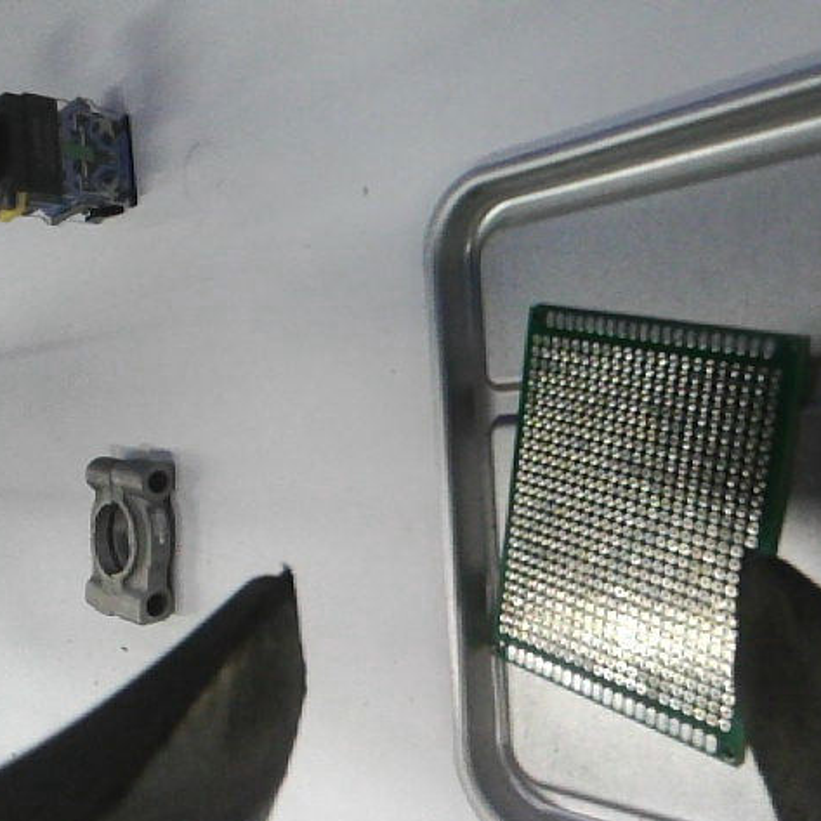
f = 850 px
- the grey clamp block offset from gripper (L/R): left: 0.124 m
- the grey clamp block along-axis offset from the gripper tips: 0.151 m
